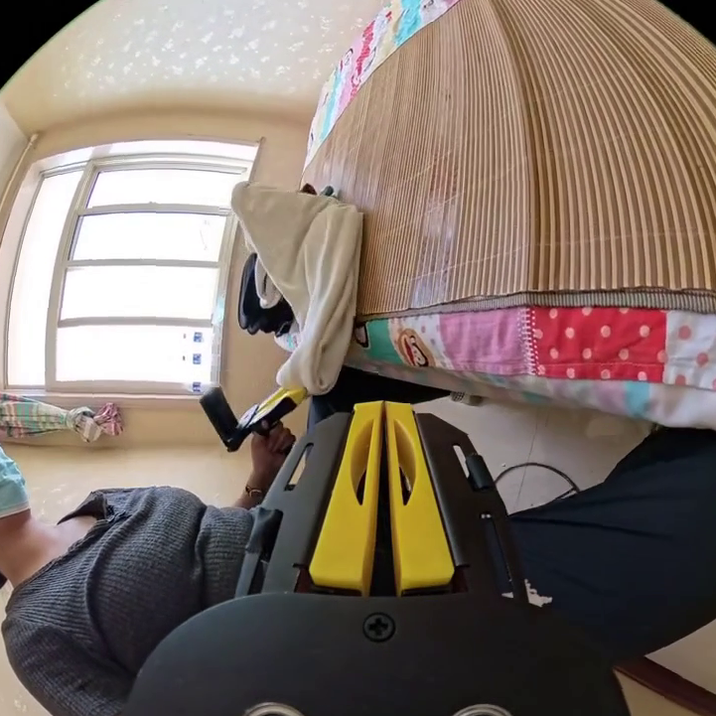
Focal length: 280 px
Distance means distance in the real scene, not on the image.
Distance (the spot at (515, 341), the spot at (443, 215)) ... 17.0 cm
depth reading for the spot at (327, 258) ... 44.4 cm
line length the spot at (194, 200) to the spot at (486, 382) ... 207.6 cm
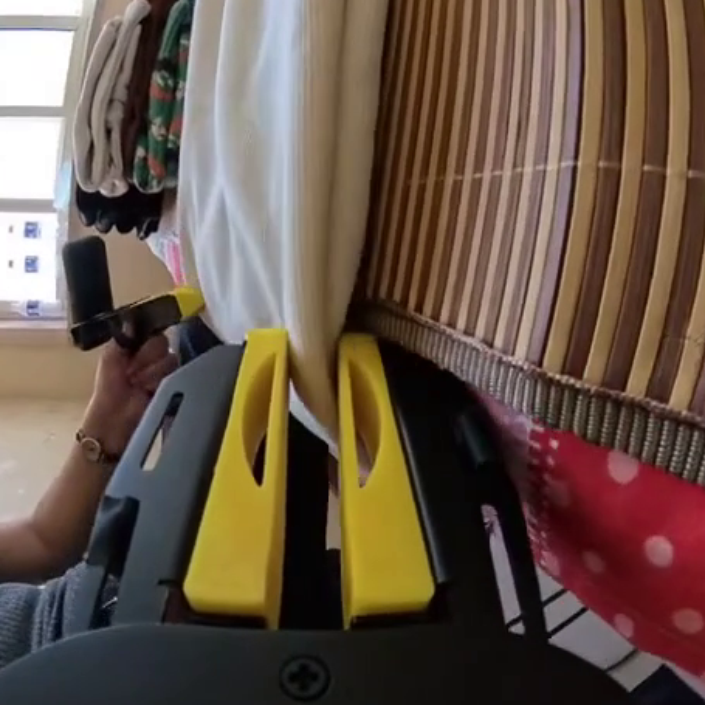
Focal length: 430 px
Distance (the spot at (490, 250), the spot at (471, 567)) ... 6.0 cm
depth reading for the spot at (535, 174) ... 7.5 cm
line length the spot at (25, 8) to the spot at (535, 174) ... 206.1 cm
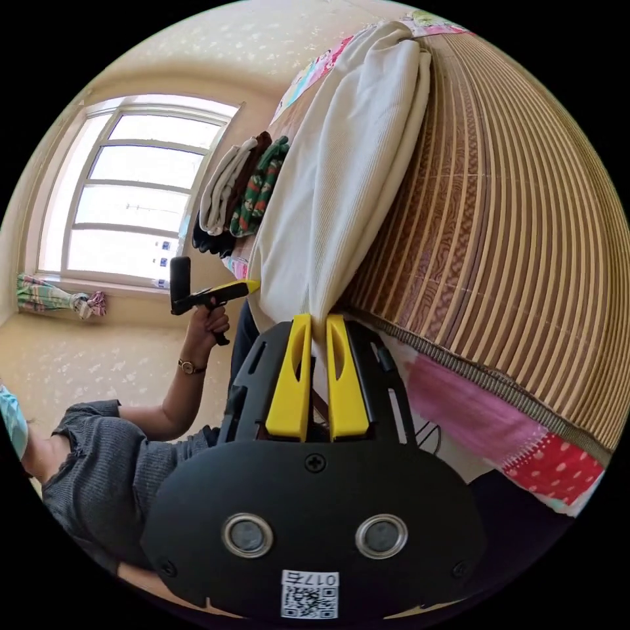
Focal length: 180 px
Distance (the spot at (457, 382), the spot at (258, 189)) ... 50.4 cm
depth reading for the spot at (229, 263) ... 71.5 cm
line length the spot at (408, 306) to the spot at (171, 210) ... 172.4 cm
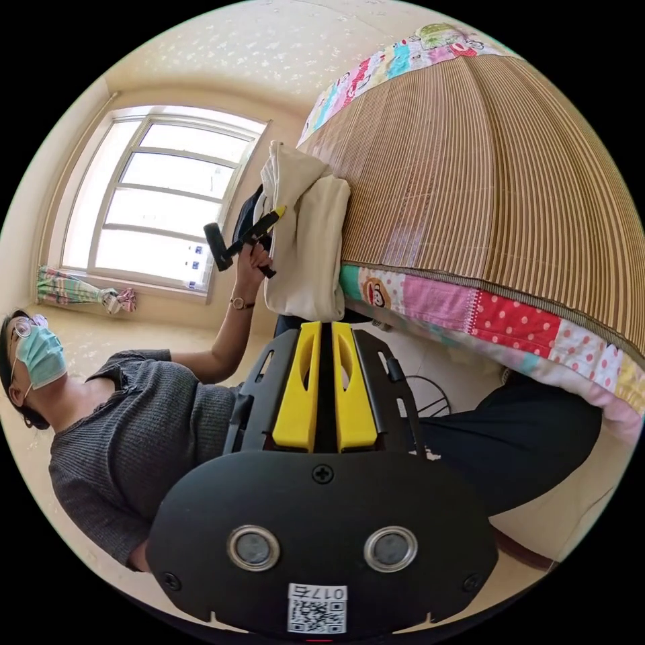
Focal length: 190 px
Distance (the spot at (232, 215), the spot at (445, 375)) ... 176.2 cm
depth reading for the spot at (281, 394) ... 7.4 cm
line length the spot at (281, 394) to the spot at (450, 191) ... 30.9 cm
